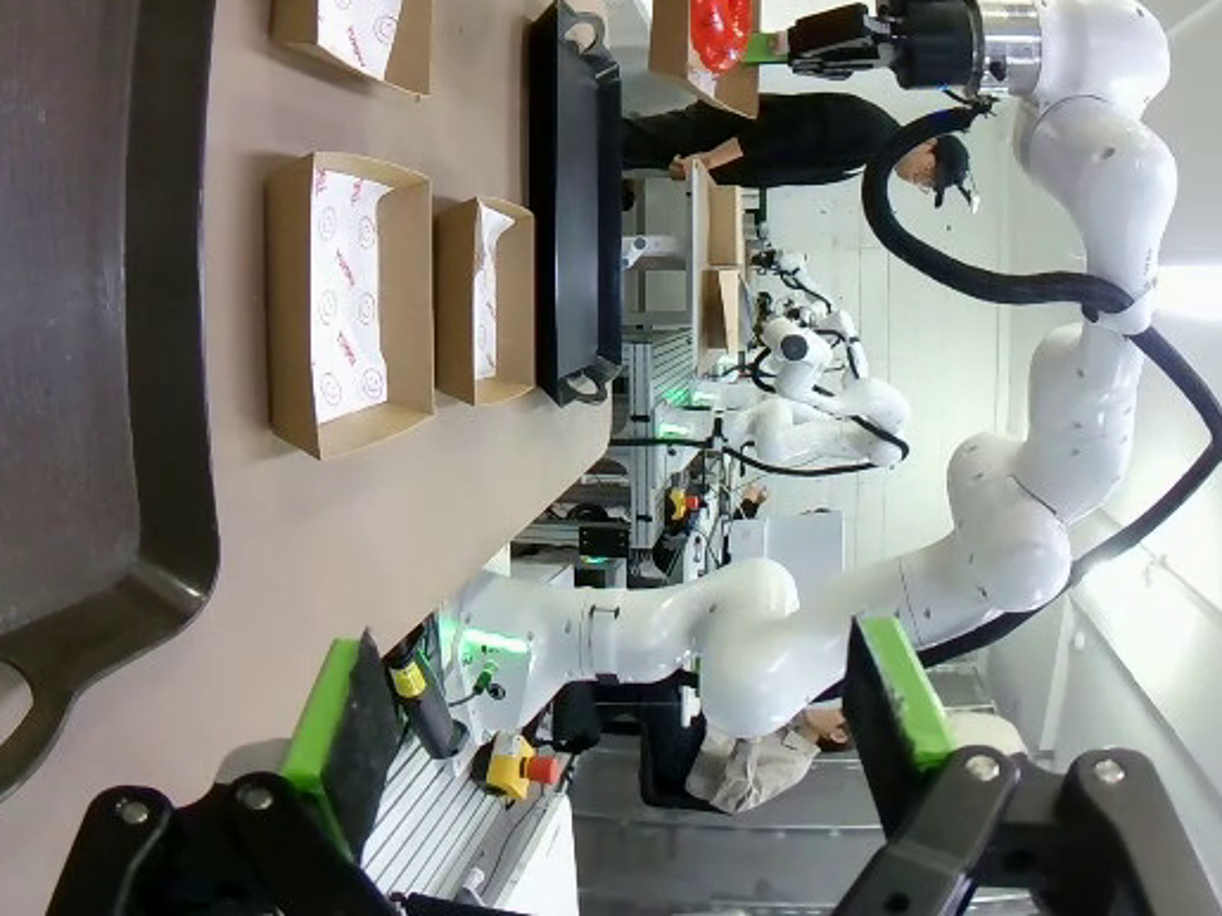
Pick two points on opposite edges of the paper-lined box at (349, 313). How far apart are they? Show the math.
True size ≈ 15.8 cm
Endpoints: (346, 154), (352, 449)
Apparent size = sqrt((352 - 346)^2 + (449 - 154)^2) = 295 px
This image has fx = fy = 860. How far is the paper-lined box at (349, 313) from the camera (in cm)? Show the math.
Depth = focal length * true size / apparent size = 860 * 15.8 / 295 = 46.1 cm
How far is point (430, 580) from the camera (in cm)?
59.0
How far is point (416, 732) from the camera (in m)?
0.841
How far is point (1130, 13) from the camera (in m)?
0.551
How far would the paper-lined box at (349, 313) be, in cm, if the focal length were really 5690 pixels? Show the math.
Depth = focal length * true size / apparent size = 5690 * 15.8 / 295 = 304.8 cm
